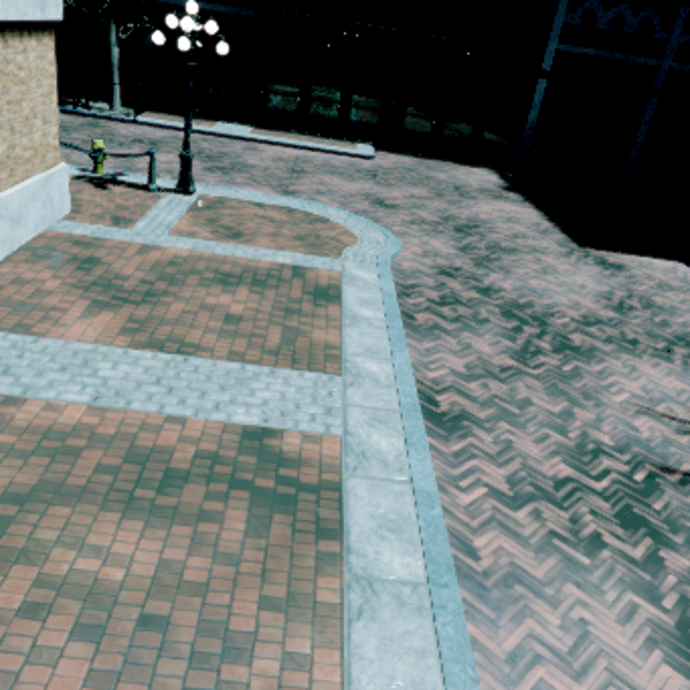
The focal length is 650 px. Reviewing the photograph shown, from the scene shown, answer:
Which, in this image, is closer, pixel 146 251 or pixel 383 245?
pixel 146 251

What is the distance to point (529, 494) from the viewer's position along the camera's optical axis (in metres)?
6.43

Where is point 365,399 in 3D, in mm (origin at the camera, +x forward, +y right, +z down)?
(7325, 227, 621)

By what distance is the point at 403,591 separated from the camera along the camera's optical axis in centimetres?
485

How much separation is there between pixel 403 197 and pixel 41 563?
14637 mm

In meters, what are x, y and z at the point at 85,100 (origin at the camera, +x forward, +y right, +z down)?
(22.24, -8.88, -8.38)

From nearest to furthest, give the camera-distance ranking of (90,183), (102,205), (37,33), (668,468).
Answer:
1. (668,468)
2. (37,33)
3. (102,205)
4. (90,183)

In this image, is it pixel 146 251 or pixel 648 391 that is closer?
pixel 648 391

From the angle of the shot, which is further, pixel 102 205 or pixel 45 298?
pixel 102 205

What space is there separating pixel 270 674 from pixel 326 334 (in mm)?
5188

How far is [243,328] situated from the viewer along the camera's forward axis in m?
8.54

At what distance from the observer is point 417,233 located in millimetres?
14510

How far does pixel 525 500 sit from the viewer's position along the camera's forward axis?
6.33 meters

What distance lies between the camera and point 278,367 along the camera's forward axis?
7.73m

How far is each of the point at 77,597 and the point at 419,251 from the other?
10177 mm

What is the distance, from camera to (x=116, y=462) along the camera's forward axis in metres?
5.71

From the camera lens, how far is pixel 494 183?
21.6 m

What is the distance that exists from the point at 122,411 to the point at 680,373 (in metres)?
7.95

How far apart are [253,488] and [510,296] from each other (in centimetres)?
738

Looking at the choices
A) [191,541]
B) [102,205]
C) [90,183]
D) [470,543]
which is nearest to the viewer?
[191,541]

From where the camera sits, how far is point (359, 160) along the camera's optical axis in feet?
70.6

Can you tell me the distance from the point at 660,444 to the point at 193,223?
8780mm

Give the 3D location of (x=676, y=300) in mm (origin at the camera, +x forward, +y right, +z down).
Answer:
(12944, 6581, -879)
